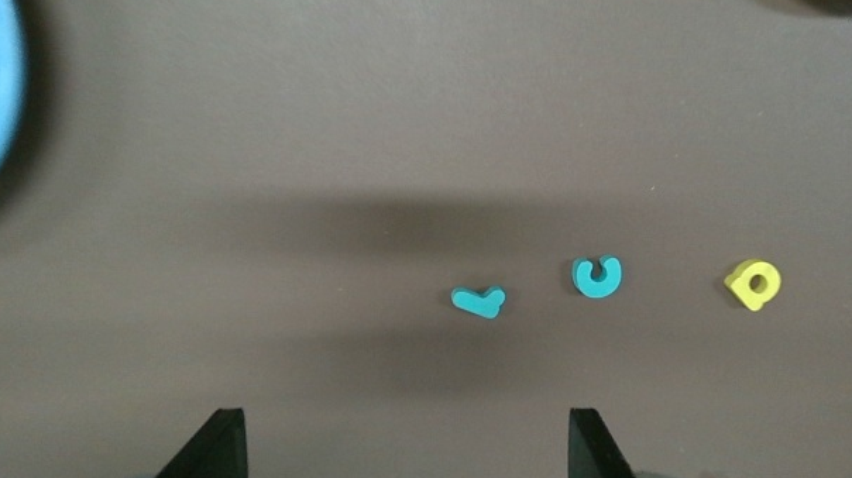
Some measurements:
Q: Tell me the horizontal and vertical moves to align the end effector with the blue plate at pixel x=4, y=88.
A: Left by 6.8in and up by 4.3in
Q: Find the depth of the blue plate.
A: 8.9in
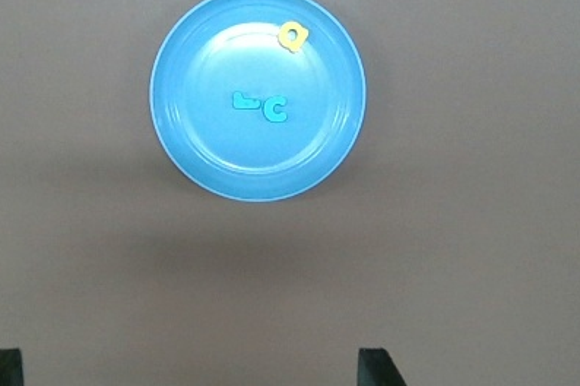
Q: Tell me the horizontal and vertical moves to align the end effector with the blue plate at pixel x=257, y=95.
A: Right by 1.5in and up by 3.0in
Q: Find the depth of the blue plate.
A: 21.1in
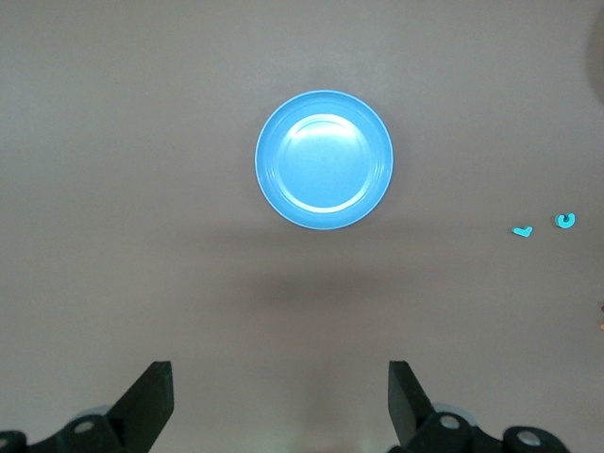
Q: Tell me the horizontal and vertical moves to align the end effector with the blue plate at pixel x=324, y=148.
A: Right by 1.5in and up by 5.9in
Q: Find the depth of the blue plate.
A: 21.1in
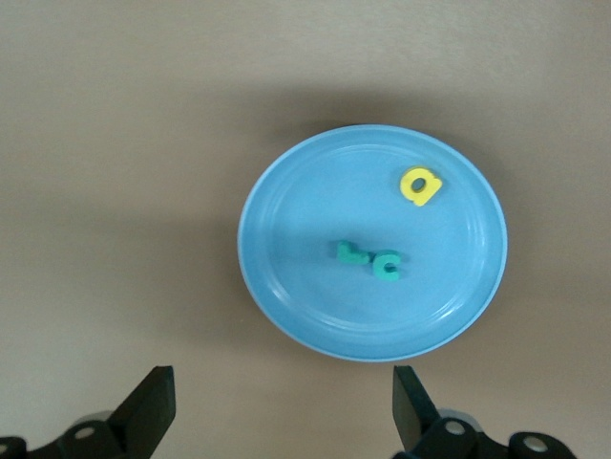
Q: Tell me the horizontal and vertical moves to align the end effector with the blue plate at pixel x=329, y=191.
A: Right by 1.0in and up by 3.3in
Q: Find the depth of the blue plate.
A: 11.0in
